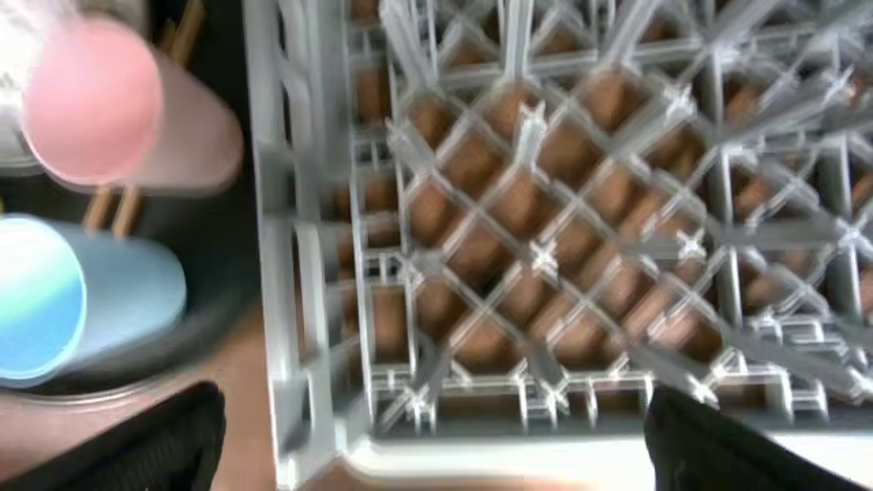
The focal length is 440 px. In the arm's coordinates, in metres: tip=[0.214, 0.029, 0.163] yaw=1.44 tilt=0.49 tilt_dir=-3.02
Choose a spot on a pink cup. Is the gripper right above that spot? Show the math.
Pink cup: pixel (126, 123)
Spot straight below the gripper: (471, 315)
Gap right in the image ≈ -0.180 m
Gap up in the image ≈ 0.104 m
Image right, in the arm's axes = (cos(yaw), sin(yaw)) = (cos(1.44), sin(1.44)) = (0.130, 0.991)
Image up, in the arm's axes = (-sin(yaw), cos(yaw)) = (-0.991, 0.130)
Move = gap right × image right + gap up × image up = -0.180 × (0.130, 0.991) + 0.104 × (-0.991, 0.130) = (-0.126, -0.165) m
New position = tip + move = (0.214, 0.029) + (-0.126, -0.165) = (0.088, -0.136) m
Length of the move = √((-0.126)² + (-0.165)²) = 0.208 m
Lined up (within 0.02 m)? 0.208 ≥ 0.02, so no
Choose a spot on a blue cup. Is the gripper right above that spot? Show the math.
Blue cup: pixel (92, 288)
Spot straight below the gripper: (471, 315)
Gap right in the image ≈ -0.175 m
Gap up in the image ≈ 0.018 m
Image right, in the arm's axes = (cos(yaw), sin(yaw)) = (cos(1.44), sin(1.44)) = (0.130, 0.991)
Image up, in the arm's axes = (-sin(yaw), cos(yaw)) = (-0.991, 0.130)
Move = gap right × image right + gap up × image up = -0.175 × (0.130, 0.991) + 0.018 × (-0.991, 0.130) = (-0.041, -0.171) m
New position = tip + move = (0.214, 0.029) + (-0.041, -0.171) = (0.173, -0.142) m
Length of the move = √((-0.041)² + (-0.171)²) = 0.176 m
Lined up (within 0.02 m)? 0.176 ≥ 0.02, so no
